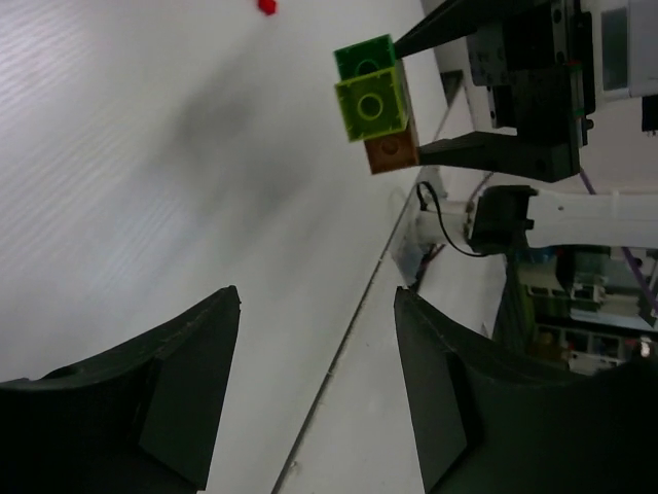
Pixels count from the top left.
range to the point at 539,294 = 468.5cm
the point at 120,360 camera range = 8.2cm
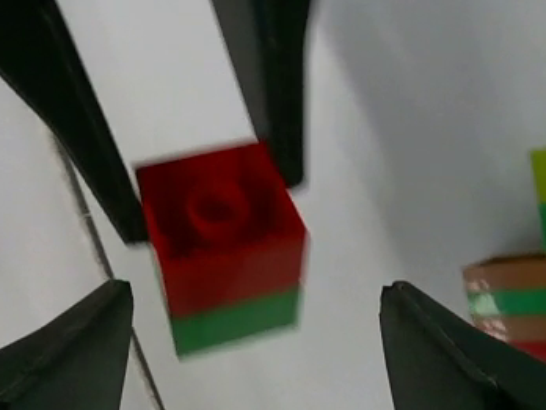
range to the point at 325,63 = 30.3cm
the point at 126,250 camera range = 41.2cm
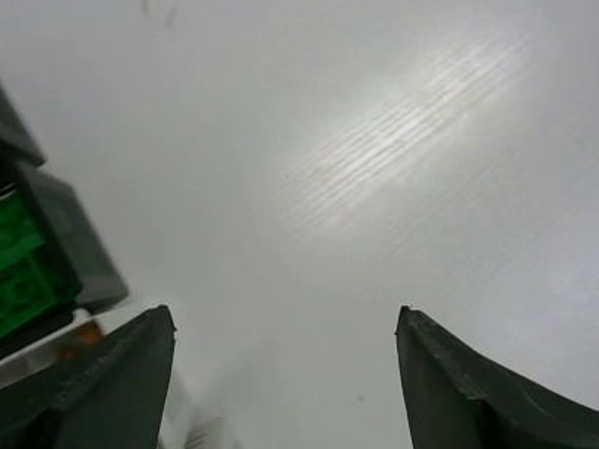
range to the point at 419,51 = 36.9cm
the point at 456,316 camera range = 35.8cm
